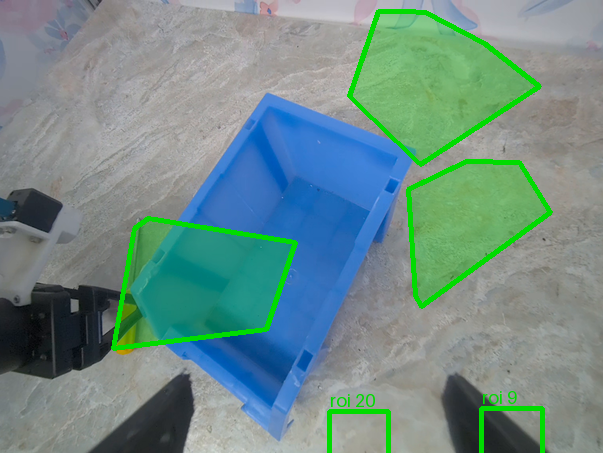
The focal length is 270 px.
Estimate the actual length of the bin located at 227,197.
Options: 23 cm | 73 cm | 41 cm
23 cm
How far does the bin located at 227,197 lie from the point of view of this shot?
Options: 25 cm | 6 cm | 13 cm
25 cm
